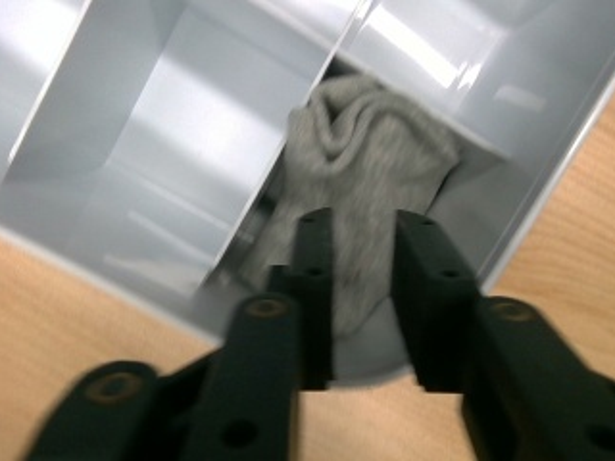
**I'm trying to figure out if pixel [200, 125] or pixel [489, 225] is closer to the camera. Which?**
pixel [489, 225]

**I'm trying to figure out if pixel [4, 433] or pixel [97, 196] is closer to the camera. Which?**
pixel [97, 196]

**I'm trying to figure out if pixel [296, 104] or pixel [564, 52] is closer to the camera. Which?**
pixel [564, 52]

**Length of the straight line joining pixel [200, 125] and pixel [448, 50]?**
about 10.4 cm

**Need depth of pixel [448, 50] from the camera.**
about 16.5 cm

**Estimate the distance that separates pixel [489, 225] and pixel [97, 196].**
about 12.5 cm

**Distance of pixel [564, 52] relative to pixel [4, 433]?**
about 26.2 cm

